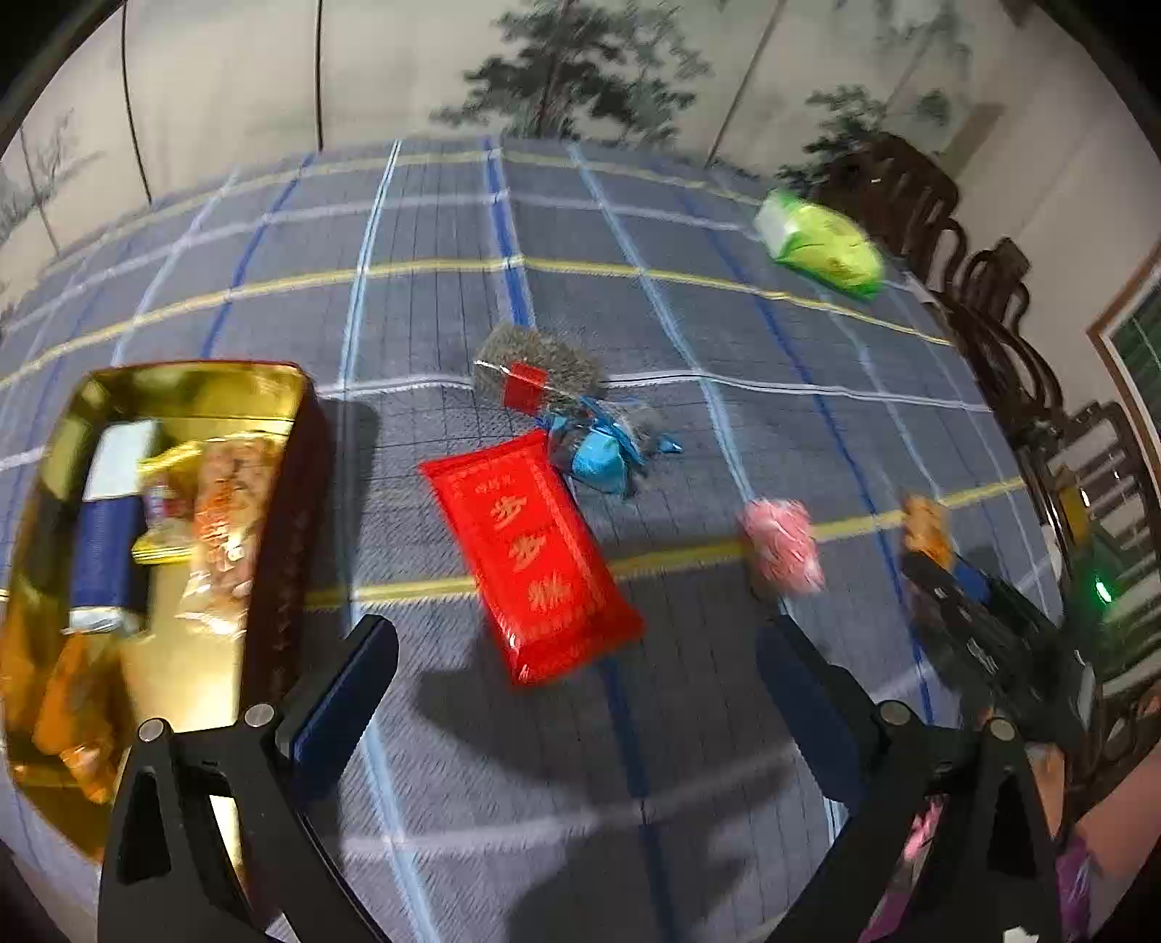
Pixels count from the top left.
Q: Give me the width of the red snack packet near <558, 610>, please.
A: Looks like 2.0 in.
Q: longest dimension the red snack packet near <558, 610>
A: Estimated 4.1 in.
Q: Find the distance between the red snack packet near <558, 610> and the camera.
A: About 6.9 in from the camera.
